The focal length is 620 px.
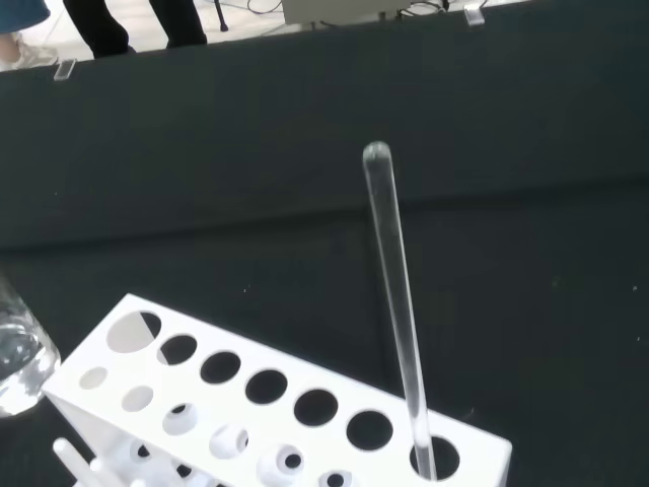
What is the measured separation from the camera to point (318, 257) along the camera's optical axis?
49.3 cm

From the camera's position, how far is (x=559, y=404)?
1.248 ft

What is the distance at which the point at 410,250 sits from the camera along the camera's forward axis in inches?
19.17

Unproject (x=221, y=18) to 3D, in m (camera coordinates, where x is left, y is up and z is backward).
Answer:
(0.411, 0.880, -2.426)

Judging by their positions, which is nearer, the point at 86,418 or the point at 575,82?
the point at 86,418

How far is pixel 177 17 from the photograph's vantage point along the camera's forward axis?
1.940 metres

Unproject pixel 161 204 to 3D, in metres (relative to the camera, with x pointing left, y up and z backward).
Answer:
(0.150, 0.037, -0.563)

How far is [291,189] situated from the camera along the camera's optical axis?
0.557 m

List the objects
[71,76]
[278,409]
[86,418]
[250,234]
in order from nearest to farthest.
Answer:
[278,409], [86,418], [250,234], [71,76]

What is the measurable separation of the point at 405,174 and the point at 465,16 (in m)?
0.303

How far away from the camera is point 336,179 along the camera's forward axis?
0.560 metres

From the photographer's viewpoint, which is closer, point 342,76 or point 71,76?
point 342,76

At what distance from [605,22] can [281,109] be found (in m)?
0.378

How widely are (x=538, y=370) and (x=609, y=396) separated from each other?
0.139 feet

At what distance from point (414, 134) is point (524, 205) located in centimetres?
13.8

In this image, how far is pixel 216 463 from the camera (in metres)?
0.284

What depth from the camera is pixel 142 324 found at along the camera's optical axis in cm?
37.4

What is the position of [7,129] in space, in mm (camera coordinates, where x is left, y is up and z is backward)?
(351, 127, -687)

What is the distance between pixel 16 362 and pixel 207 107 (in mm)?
360

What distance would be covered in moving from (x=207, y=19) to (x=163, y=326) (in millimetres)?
2393

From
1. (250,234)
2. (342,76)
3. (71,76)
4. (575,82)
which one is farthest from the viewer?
(71,76)

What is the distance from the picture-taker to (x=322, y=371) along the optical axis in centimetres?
31.1

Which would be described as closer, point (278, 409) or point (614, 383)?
point (278, 409)
